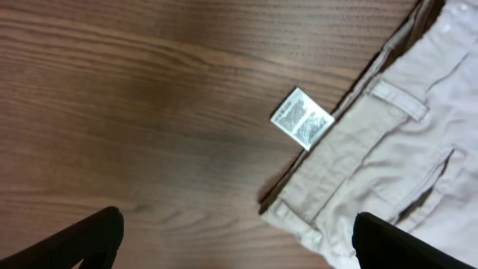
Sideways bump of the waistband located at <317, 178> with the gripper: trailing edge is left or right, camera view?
left
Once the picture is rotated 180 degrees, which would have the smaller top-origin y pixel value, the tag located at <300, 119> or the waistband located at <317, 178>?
the waistband
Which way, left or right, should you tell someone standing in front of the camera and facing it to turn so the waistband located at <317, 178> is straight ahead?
left
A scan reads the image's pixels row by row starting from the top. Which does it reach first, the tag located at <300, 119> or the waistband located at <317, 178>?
the tag
